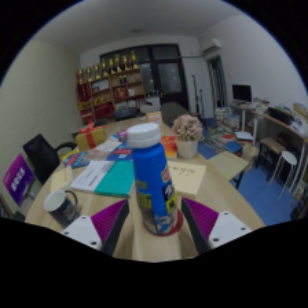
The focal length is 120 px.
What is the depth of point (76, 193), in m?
0.354
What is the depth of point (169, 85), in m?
2.934
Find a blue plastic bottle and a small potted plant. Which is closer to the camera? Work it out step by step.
Blue plastic bottle: at (154, 182), depth ≈ 15.3 cm
Small potted plant: at (187, 135), depth ≈ 39.7 cm
Compare the depths: 15.3 < 39.7
Closer: blue plastic bottle
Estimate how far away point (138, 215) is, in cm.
27.0
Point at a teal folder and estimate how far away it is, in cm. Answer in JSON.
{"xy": [121, 176], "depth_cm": 39.5}
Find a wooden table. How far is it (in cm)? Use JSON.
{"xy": [206, 176], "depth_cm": 35.2}
